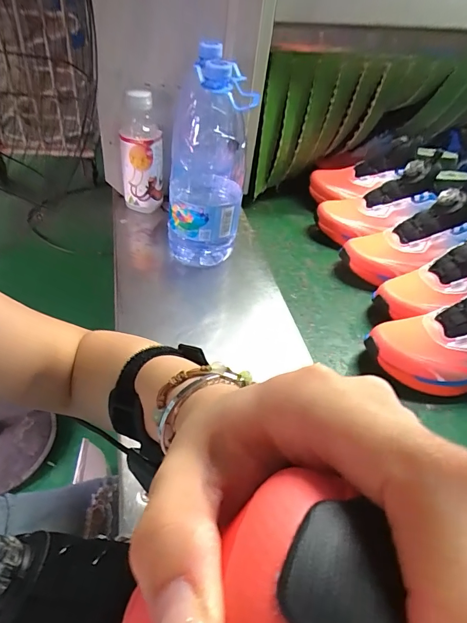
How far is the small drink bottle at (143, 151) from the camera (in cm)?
66.0
